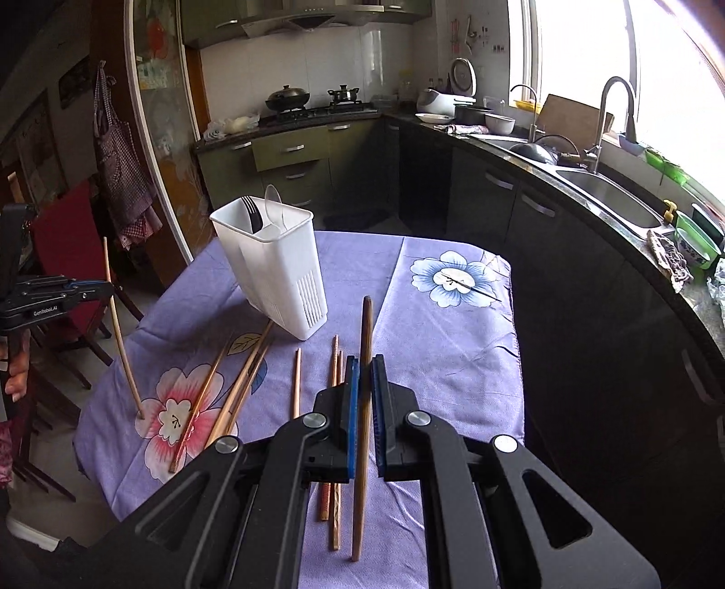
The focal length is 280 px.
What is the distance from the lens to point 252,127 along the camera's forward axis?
1.60 metres

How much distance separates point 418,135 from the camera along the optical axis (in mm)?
1205

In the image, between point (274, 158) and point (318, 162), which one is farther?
point (318, 162)

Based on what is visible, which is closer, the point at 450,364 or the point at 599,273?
the point at 450,364

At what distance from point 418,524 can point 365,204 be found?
2.04 m

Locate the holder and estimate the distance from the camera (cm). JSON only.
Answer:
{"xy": [272, 267], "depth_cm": 26.9}

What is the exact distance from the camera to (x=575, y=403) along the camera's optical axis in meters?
0.58

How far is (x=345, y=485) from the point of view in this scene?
22.4 centimetres

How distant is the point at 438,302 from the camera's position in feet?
1.28

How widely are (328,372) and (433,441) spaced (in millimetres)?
263

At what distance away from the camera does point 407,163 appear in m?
1.46

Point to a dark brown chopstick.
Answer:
(365,344)

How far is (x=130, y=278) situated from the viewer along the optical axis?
5.823ft

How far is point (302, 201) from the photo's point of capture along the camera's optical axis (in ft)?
6.18

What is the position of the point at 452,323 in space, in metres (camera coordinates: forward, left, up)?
(0.360, -0.124, -0.033)

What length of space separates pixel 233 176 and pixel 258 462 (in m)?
1.94

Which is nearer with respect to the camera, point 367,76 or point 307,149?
point 307,149

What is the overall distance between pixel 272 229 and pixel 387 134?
5.405 ft

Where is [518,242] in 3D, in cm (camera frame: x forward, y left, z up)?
(75.7, -49.2, 17.7)
